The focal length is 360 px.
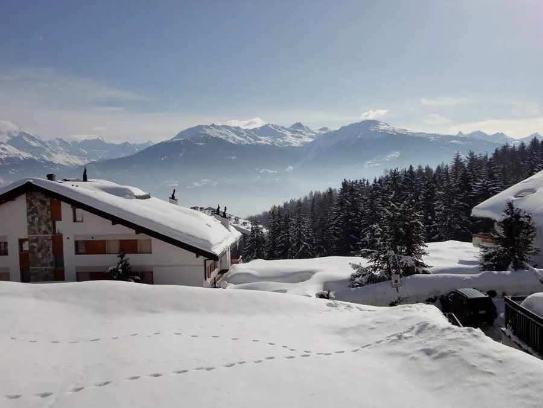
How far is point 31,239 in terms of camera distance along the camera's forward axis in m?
19.7

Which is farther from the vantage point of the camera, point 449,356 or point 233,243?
point 233,243

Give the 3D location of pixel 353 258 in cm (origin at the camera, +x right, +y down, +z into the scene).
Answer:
(765, 505, 3362)

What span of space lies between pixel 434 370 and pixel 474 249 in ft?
108

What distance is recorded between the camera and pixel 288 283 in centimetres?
2292

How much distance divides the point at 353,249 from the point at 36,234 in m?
42.7

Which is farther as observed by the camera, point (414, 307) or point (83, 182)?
point (83, 182)

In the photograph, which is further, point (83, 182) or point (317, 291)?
point (83, 182)

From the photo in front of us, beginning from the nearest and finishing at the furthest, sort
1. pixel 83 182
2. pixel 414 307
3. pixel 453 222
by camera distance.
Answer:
pixel 414 307, pixel 83 182, pixel 453 222

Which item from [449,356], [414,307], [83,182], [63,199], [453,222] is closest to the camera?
[449,356]

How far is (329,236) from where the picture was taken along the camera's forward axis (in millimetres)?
58750

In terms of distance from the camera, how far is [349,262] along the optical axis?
31.1 metres

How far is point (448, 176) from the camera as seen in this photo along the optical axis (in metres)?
67.9

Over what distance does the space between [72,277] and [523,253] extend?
83.1 ft

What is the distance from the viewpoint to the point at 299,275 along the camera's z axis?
79.1 feet

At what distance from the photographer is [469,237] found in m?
50.0

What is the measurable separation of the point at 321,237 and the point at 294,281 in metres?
41.2

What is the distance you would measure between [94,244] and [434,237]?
4682cm

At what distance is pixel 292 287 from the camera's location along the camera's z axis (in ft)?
67.8

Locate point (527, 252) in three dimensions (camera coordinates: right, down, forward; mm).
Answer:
(14829, 2830, 20953)

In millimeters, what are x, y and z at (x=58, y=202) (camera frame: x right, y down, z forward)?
(-11631, -66, 19734)

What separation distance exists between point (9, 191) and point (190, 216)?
10148 mm

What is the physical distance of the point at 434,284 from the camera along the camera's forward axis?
63.7ft
